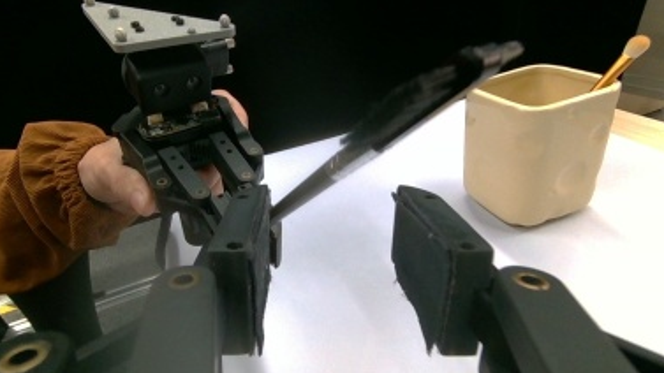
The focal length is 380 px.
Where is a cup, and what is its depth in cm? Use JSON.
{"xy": [539, 120], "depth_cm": 26.2}
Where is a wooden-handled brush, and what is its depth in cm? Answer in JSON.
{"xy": [638, 44], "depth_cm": 25.8}
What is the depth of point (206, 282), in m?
0.065
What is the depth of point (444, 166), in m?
0.427
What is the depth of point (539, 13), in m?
0.978
